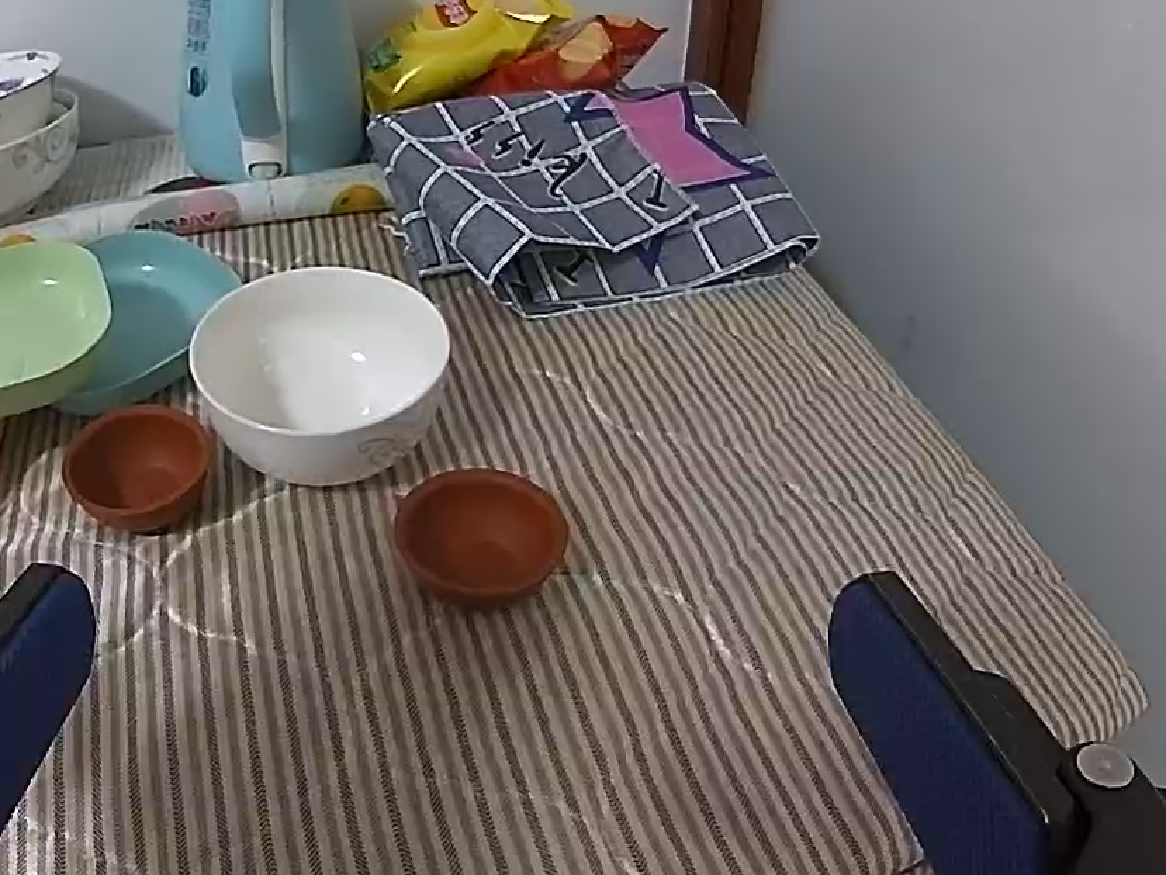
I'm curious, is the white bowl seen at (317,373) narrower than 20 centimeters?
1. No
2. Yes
2.
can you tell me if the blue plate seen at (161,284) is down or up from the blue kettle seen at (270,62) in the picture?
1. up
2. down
2.
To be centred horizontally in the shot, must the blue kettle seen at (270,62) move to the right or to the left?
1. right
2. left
1.
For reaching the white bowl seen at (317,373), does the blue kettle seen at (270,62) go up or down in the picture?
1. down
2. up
1.
